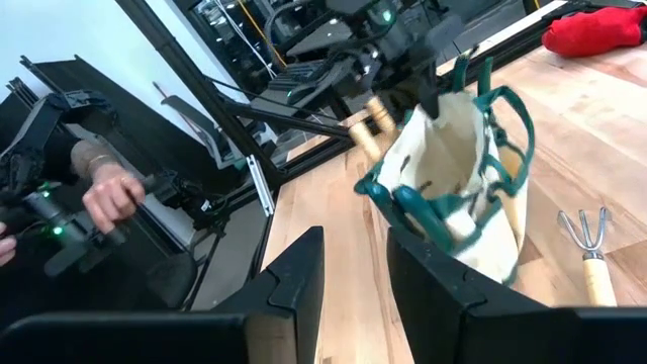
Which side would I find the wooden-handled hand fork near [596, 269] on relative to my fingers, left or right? right
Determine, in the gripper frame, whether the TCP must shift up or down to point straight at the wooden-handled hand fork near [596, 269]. down
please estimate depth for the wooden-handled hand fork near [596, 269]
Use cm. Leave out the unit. 29.0
